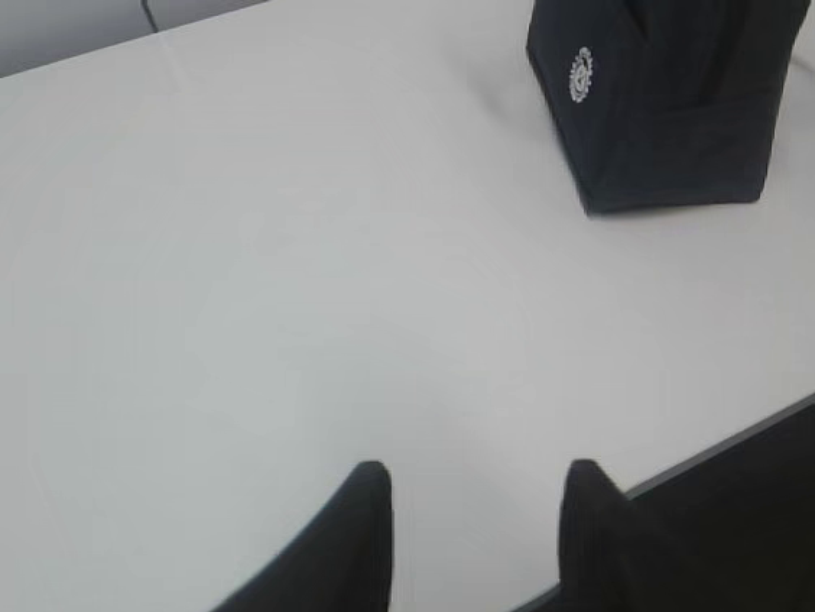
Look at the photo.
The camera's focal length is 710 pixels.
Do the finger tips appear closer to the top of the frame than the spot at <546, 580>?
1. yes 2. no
1
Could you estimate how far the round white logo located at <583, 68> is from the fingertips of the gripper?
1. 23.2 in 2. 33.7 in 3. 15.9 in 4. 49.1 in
3
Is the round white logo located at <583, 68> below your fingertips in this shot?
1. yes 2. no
2
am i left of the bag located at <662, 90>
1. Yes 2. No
1
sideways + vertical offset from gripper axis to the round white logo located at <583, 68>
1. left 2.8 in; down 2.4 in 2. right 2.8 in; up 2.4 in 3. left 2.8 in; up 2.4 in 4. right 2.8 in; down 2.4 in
2
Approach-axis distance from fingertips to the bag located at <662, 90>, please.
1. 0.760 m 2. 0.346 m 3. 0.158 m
2
